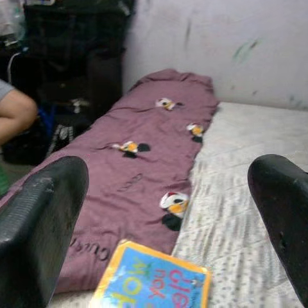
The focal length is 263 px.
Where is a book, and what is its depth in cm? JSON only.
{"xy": [155, 286], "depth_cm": 46.2}
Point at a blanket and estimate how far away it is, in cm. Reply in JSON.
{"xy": [139, 147], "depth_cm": 92.7}
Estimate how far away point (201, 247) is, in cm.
56.7
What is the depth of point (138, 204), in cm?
65.9
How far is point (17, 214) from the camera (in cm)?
6.0
